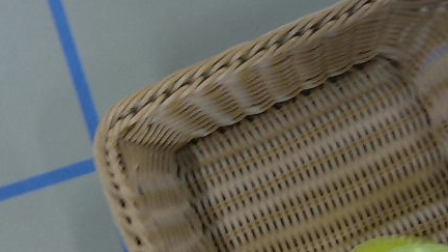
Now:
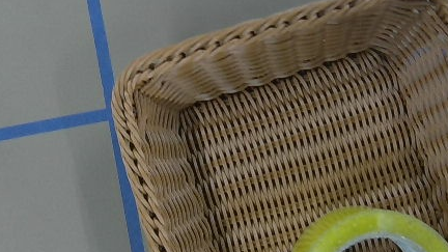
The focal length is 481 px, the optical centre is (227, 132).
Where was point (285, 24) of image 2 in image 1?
[277, 44]
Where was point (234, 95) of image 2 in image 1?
[234, 127]
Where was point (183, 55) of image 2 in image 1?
[166, 93]
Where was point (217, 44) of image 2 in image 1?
[203, 76]
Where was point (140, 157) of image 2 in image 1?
[133, 213]
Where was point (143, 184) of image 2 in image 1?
[140, 244]
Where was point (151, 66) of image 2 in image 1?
[133, 110]
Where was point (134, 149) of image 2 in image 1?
[125, 206]
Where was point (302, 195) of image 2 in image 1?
[324, 230]
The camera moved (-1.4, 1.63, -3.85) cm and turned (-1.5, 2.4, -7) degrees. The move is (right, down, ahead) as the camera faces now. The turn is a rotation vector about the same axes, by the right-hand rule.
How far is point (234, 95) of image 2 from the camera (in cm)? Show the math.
Same point in image 1: (234, 127)
Lens distortion: small
Without the rotation = (234, 127) rotated by (1.5, -2.4, 7) degrees = (215, 114)
Disparity in x = 215 - 234 = -19 px
Pixels from centre = 215 - 227 = -12 px
Depth = (focal length * move right - pixels from centre * move ahead) / disparity = (481 * (-1.4) - (-12) * (-3.85)) / (-19) = (-673.4 - 46.2) / (-19) = -719.6 / (-19) = 37.9 cm
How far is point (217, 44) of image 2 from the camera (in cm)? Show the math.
Same point in image 1: (203, 76)
Lens distortion: small
Without the rotation = (203, 76) rotated by (1.5, -2.4, 7) degrees = (191, 59)
Disparity in x = 191 - 217 = -26 px
Pixels from centre = 191 - 227 = -36 px
Depth = (focal length * move right - pixels from centre * move ahead) / disparity = (481 * (-1.4) - (-36) * (-3.85)) / (-26) = (-673.4 - 138.6) / (-26) = -812 / (-26) = 31.2 cm
